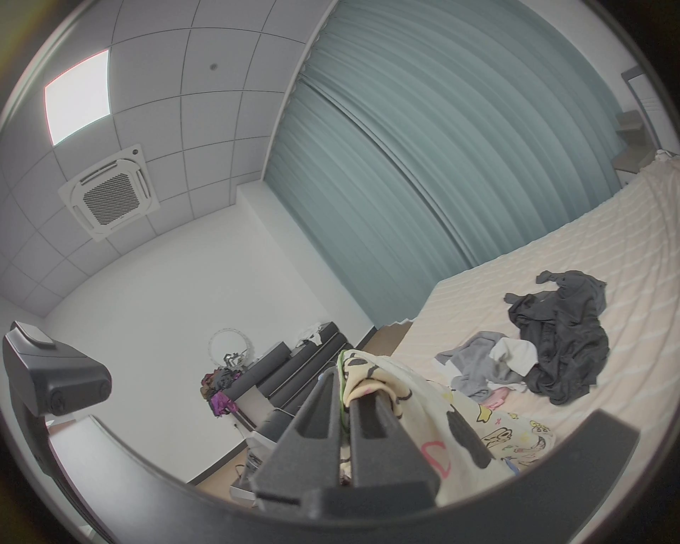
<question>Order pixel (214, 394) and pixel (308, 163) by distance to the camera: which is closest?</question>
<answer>pixel (214, 394)</answer>
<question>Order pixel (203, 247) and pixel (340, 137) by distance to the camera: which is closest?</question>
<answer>pixel (340, 137)</answer>
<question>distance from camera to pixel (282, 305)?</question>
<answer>about 2.35 metres</answer>
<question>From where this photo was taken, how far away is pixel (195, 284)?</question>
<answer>about 1.94 metres</answer>
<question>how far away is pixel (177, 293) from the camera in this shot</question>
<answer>about 1.79 metres</answer>
